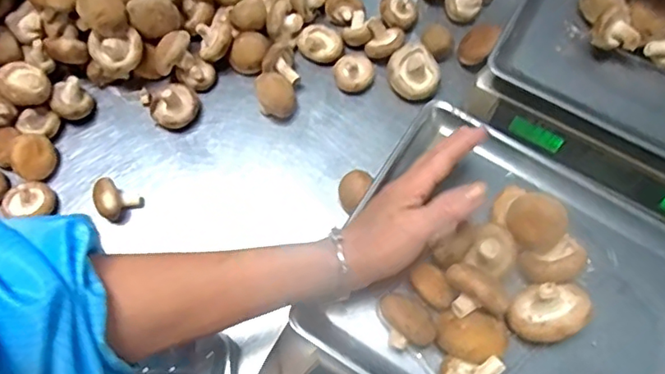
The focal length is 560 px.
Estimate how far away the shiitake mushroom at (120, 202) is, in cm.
58.9
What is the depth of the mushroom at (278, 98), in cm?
63.3
